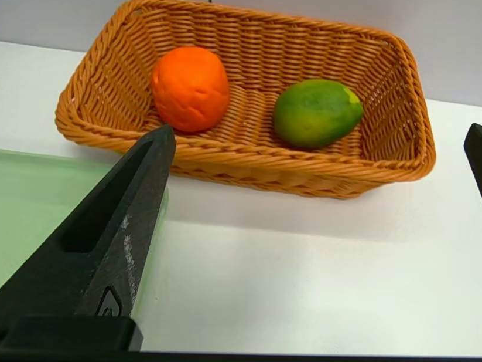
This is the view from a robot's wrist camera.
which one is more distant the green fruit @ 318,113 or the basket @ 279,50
The basket.
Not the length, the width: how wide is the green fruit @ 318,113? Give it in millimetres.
About 81 mm.
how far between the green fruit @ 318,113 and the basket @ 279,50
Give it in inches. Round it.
About 4 in.
